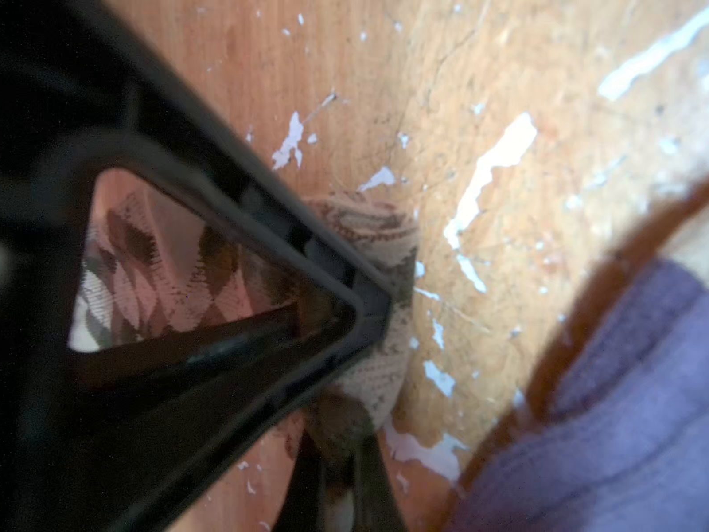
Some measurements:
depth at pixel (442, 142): 7.8 centimetres
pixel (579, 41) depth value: 6.3 centimetres
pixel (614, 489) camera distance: 6.7 centimetres
